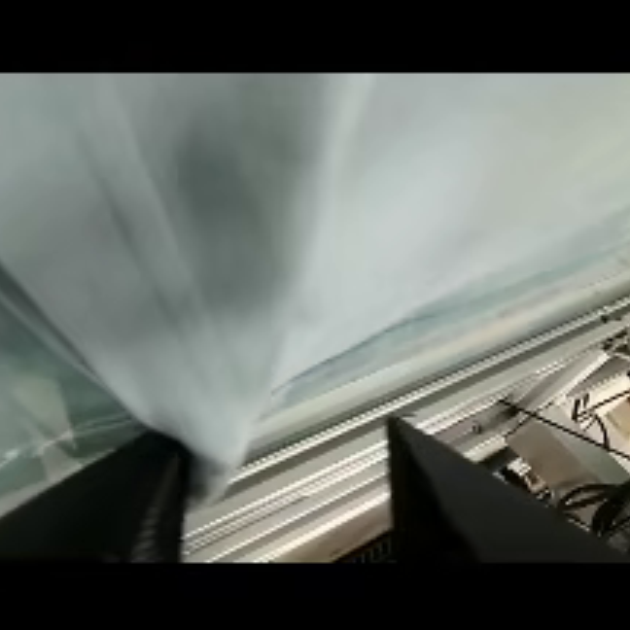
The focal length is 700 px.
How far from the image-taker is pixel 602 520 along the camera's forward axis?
0.439 meters

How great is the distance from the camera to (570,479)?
18.26 inches

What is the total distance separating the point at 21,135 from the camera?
89 millimetres

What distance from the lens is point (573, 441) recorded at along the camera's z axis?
466 mm

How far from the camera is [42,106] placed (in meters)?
0.087

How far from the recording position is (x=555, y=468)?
470 millimetres

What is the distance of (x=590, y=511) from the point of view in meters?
0.451

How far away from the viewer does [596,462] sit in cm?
45.9
